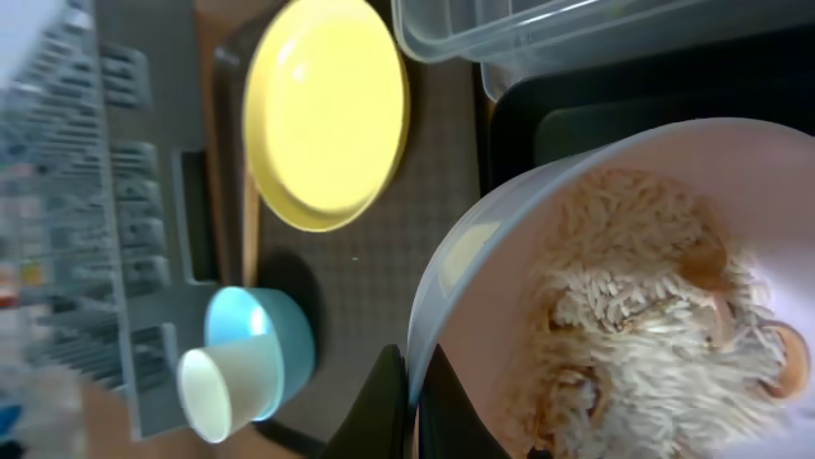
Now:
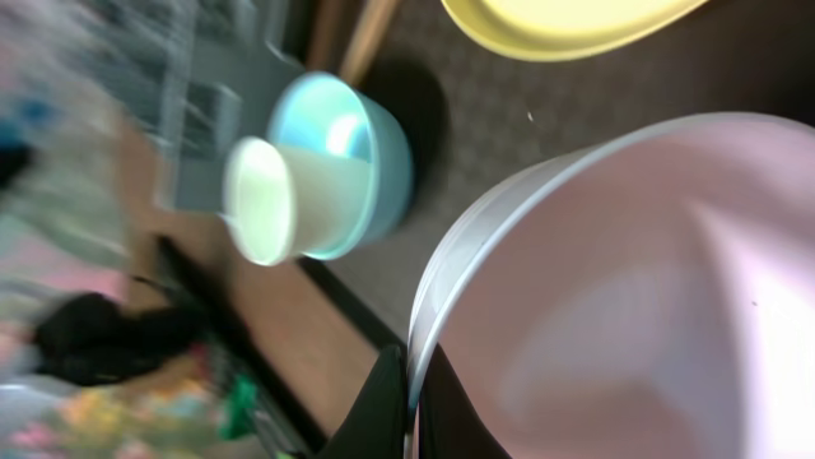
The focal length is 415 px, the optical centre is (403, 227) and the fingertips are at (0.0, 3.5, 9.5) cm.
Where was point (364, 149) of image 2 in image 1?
[267, 325]
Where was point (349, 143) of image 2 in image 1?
[263, 324]
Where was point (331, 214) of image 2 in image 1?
[259, 382]
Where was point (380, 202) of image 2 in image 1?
[288, 357]
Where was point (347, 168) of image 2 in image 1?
[259, 344]
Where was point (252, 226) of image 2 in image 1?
[204, 416]
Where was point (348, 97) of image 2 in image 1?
[243, 296]
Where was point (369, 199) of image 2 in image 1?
[279, 359]
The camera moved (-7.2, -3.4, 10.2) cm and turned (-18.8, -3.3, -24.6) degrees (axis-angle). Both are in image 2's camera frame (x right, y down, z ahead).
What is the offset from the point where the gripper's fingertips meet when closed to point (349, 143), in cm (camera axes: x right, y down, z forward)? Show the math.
Match in image 1: (263, 324)
Lens distortion: small
Corrected for the turn = (263, 324) rotated by (18.8, 3.3, 24.6) degrees = (290, 129)
Parallax in x = 290 − 349 = -59 px
Pixels from centre = 290 − 403 = -113 px
Depth = (focal length × move right − pixels from centre × move ahead) ÷ parallax = (415 × (-7.2) − (-113) × 10.2) ÷ (-59) = (-2988 − (-1152.6)) ÷ (-59) = -1835.4 ÷ (-59) = 31.1 cm
Right of the camera = (x − centre x) × depth ÷ focal length = (349 − 403) × 31.1 ÷ 415 = -4.0 cm
Down from the camera = (y − centre y) × depth ÷ focal length = (143 − 227) × 31.1 ÷ 415 = -6.3 cm
Offset = (right, down, depth) − fingertips = (-4.0, -6.3, 31.1) − (0.0, 3.5, 9.5) = (-4.0, -9.8, 21.6) cm
If I closed now, would that point be between the fingertips? no
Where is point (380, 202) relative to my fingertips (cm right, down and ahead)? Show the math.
Match in image 1: (288, 357)
Lens distortion: small
Corrected for the turn = (288, 357) rotated by (18.8, 3.3, 24.6) degrees = (302, 168)
Parallax in x = 302 − 380 = -78 px
Pixels from centre = 302 − 403 = -101 px
Depth = (focal length × move right − pixels from centre × move ahead) ÷ parallax = (415 × (-7.2) − (-101) × 10.2) ÷ (-78) = (-2988 − (-1030.2)) ÷ (-78) = -1957.8 ÷ (-78) = 25.1 cm
Right of the camera = (x − centre x) × depth ÷ focal length = (380 − 403) × 25.1 ÷ 415 = -1.4 cm
Down from the camera = (y − centre y) × depth ÷ focal length = (202 − 227) × 25.1 ÷ 415 = -1.5 cm
Offset = (right, down, depth) − fingertips = (-1.4, -1.5, 25.1) − (0.0, 3.5, 9.5) = (-1.4, -5.0, 15.6) cm
If I closed now, would that point be between the fingertips? no
